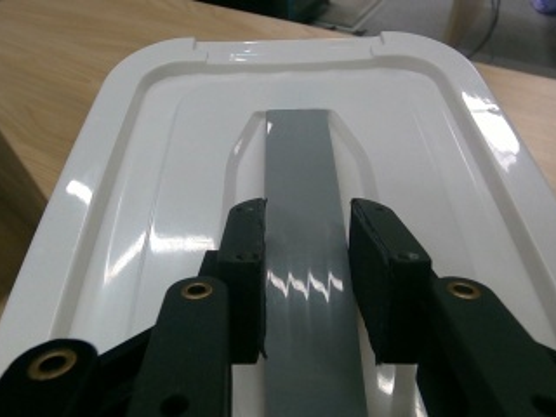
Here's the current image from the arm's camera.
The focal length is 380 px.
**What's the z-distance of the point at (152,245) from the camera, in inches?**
6.9 inches

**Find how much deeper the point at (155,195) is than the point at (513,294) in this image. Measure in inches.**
1.6 inches

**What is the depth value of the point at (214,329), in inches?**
2.4 inches

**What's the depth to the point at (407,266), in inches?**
2.9 inches

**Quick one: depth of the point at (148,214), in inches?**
7.3 inches

